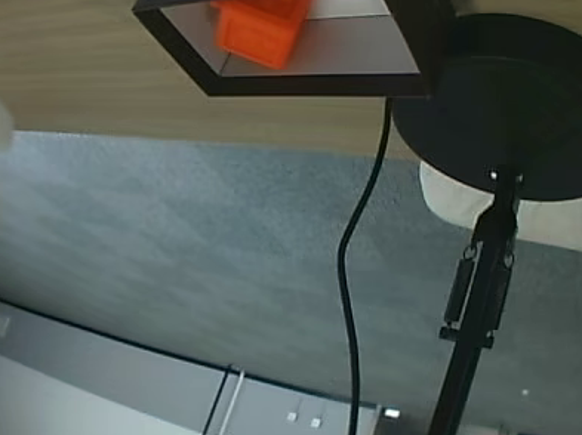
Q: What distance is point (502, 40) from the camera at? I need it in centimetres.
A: 34.3 centimetres
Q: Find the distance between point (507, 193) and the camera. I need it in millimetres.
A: 413 millimetres
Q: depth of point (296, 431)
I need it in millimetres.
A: 4651 millimetres
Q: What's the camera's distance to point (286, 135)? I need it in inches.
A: 22.5 inches
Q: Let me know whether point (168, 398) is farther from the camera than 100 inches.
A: Yes
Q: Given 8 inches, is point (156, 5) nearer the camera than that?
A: No
